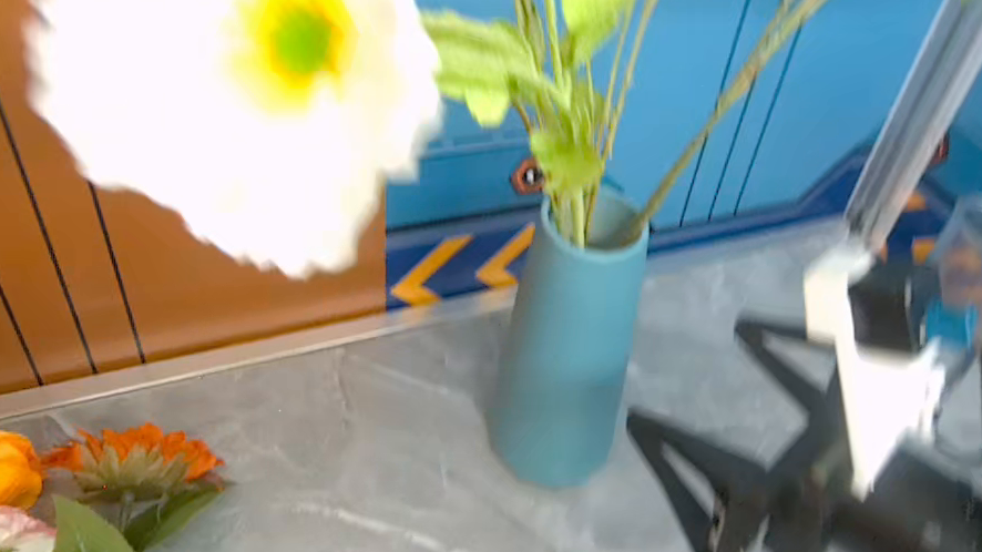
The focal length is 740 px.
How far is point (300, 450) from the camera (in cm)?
56.6
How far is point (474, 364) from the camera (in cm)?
65.2
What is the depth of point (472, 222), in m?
0.681
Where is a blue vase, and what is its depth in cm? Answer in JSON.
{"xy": [578, 302], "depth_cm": 46.6}
